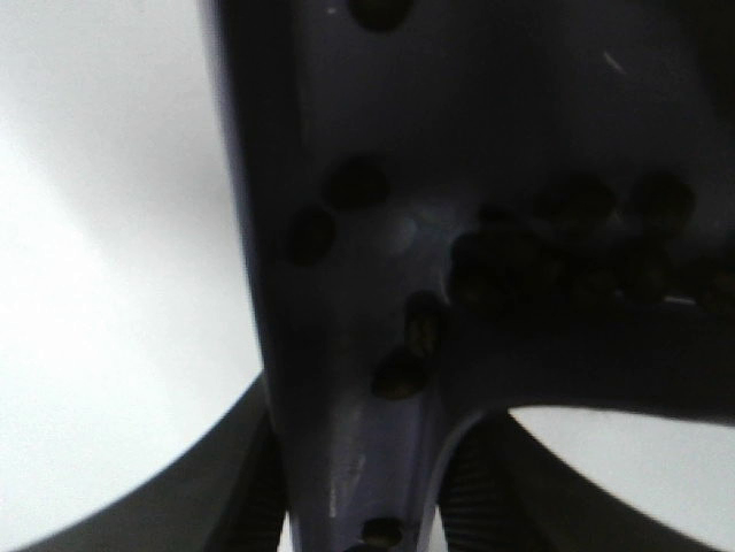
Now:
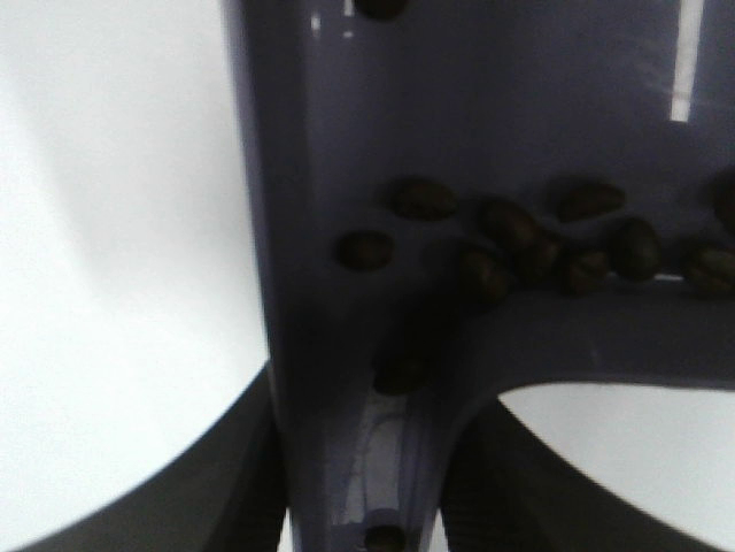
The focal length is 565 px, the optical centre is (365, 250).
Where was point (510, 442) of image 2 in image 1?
on the gripper
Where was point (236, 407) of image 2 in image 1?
on the gripper
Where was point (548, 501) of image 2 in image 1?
on the gripper
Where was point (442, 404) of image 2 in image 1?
on the gripper
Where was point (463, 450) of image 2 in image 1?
on the gripper
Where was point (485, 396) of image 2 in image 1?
on the gripper
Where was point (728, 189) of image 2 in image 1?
out of view
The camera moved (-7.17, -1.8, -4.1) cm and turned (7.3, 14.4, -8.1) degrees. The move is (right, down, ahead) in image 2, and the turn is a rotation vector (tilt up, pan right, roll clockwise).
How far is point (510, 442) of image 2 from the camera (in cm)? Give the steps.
Match in image 1: it moves with the camera, so can't triangulate
Depth ≈ 8.6 cm
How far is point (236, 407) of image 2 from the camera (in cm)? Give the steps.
Match in image 1: it moves with the camera, so can't triangulate
Depth ≈ 9.4 cm
